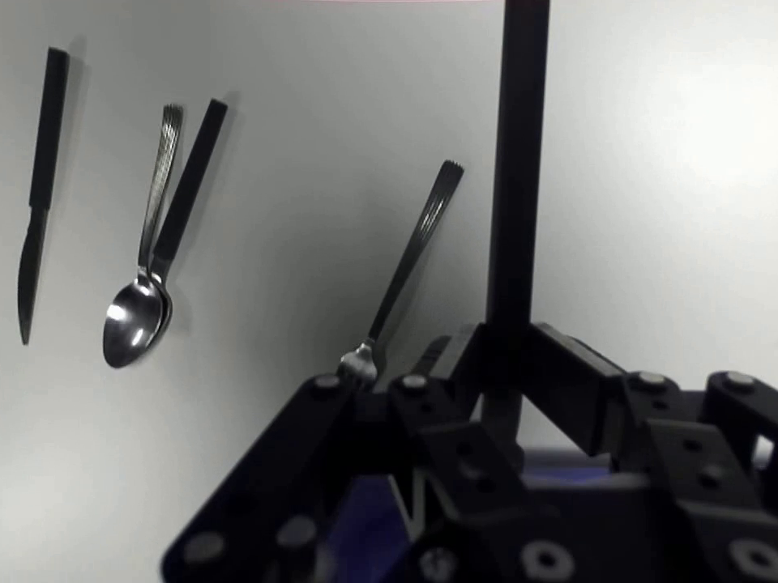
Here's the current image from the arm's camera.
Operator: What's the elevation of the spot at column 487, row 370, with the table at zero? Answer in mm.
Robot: 175
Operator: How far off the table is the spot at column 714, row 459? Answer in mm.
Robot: 240
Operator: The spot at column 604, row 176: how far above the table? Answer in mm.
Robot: 0
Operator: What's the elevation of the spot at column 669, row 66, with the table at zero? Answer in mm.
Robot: 0
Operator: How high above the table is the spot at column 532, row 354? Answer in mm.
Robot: 176
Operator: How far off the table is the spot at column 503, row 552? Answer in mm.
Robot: 269
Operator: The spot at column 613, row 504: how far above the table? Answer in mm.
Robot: 248
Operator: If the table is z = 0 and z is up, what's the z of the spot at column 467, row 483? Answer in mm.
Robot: 254
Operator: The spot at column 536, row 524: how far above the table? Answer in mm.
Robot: 263
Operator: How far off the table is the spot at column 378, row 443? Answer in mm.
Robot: 223
